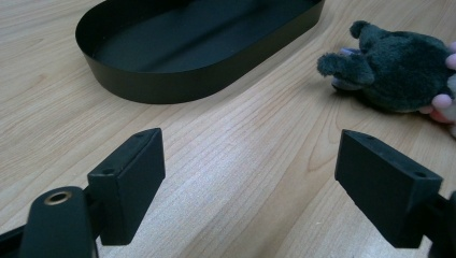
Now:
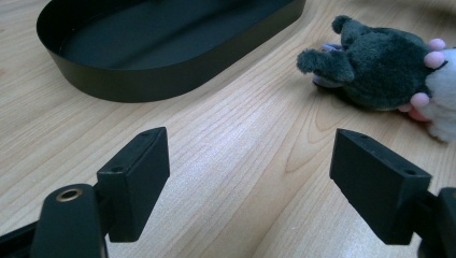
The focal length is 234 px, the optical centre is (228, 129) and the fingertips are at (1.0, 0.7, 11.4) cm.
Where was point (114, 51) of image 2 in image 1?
[141, 56]
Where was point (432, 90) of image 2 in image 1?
[455, 92]
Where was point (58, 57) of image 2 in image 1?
[93, 61]
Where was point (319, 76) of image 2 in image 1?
[339, 79]
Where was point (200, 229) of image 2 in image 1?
[228, 222]
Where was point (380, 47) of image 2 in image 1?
[400, 50]
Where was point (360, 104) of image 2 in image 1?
[380, 106]
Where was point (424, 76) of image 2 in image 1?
[446, 78]
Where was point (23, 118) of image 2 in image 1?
[62, 118]
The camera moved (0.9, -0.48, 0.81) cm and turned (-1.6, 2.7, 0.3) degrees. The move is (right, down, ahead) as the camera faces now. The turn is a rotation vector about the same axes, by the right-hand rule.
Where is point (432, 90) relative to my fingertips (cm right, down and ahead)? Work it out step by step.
Match in image 1: (455, 92)
Lens distortion: small
Without the rotation = (455, 92) rotated by (1.6, -2.7, -0.3) degrees = (435, 86)
Shift in y = 86 − 90 = -4 px, too small to triangulate
Depth by eye ≈ 15.6 cm
Right of the camera ≈ 13.8 cm
Down from the camera ≈ -2.6 cm
Offset = (right, down, depth) − fingertips = (13.8, -2.6, 15.6) − (1.0, 0.7, 11.4) = (12.8, -3.3, 4.2) cm
Would the fingertips close on that exact spot? no
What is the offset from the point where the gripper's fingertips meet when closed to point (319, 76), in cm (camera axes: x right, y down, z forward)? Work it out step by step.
Match in image 1: (339, 79)
Lens distortion: small
Without the rotation = (339, 79) rotated by (1.6, -2.7, -0.3) degrees = (326, 73)
Shift in x = 326 − 319 = 7 px, too small to triangulate
Depth by eye ≈ 17.4 cm
Right of the camera = (x − centre x) × depth / focal length = (319 − 228) × 17.4 / 234 = 6.8 cm
Down from the camera = (y − centre y) × depth / focal length = (76 − 129) × 17.4 / 234 = -3.9 cm
Offset = (right, down, depth) − fingertips = (6.8, -3.9, 17.4) − (1.0, 0.7, 11.4) = (5.8, -4.6, 6.0) cm
Would the fingertips close on that exact spot? no
